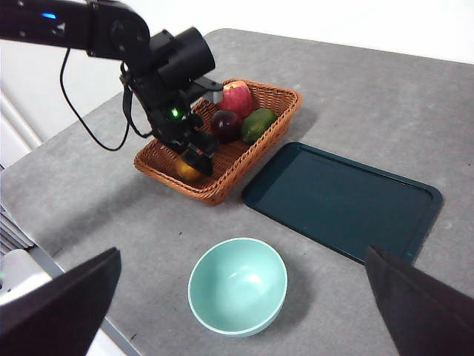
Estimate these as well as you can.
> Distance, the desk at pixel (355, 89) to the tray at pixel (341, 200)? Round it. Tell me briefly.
From the desk to the tray it is 30 cm.
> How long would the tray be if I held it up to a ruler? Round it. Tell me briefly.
Taking its longest dimension, the tray measures about 27 cm.
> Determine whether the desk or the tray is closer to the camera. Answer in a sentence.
Weighing the desk against the tray for camera distance, the nearer is the tray.
